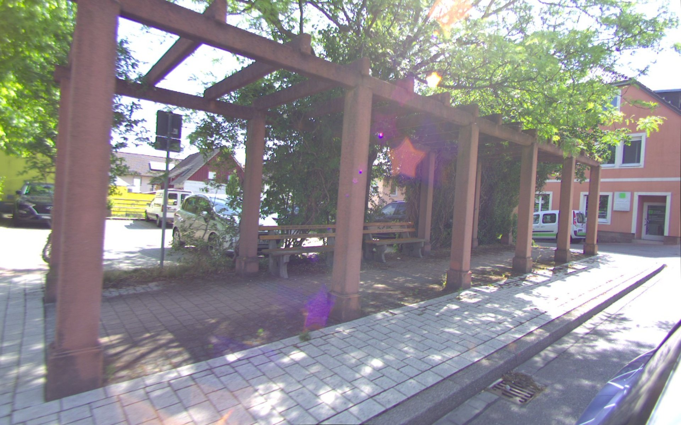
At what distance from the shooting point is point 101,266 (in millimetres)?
6685

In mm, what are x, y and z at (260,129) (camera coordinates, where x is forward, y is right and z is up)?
(6212, -1334, 1346)

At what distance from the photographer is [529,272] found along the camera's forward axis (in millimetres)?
7254

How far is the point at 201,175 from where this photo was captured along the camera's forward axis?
6.04 metres

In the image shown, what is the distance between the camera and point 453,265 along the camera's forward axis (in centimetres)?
780

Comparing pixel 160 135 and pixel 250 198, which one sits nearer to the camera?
pixel 160 135

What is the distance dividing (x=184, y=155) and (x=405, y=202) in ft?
17.9

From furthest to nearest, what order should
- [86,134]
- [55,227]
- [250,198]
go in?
[55,227] > [250,198] > [86,134]

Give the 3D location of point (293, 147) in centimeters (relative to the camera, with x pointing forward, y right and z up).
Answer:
(658, -79, 110)

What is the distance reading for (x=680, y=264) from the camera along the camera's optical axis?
10.4 meters

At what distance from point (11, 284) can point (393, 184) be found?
7.53 metres

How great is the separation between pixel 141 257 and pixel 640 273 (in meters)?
10.3

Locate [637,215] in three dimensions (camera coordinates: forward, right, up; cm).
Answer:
(1834, 1571, -35)

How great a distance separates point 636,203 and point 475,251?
14.7 m

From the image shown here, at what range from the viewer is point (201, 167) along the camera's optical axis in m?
5.85

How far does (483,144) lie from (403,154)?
2188 mm

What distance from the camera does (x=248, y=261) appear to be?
576 centimetres

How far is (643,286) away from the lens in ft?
23.5

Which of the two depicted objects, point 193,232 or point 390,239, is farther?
point 390,239

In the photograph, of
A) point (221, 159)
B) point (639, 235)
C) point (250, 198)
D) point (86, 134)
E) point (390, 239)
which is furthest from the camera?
point (639, 235)

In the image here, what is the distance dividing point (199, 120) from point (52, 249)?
5.78m

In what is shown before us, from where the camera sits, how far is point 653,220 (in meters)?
21.6

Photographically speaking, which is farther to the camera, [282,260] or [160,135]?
[282,260]
